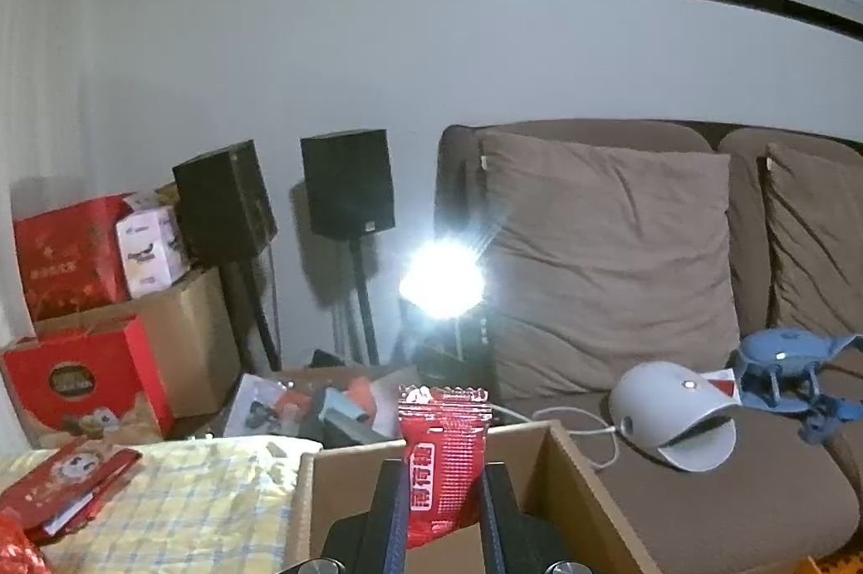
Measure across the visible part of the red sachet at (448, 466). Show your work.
True span ~ 3.7 cm
Edges: (442, 388), (453, 532)
Span in pixels = sqrt((453 - 442)**2 + (532 - 388)**2) = 144 px
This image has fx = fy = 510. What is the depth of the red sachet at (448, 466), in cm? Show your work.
Depth = focal length * true span / span in pixels = 510 * 3.7 / 144 = 13.1 cm
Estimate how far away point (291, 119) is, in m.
1.127
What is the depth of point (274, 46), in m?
1.053
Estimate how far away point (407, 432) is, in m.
0.128
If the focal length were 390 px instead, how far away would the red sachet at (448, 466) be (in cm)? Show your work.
Depth = focal length * true span / span in pixels = 390 * 3.7 / 144 = 10.0 cm
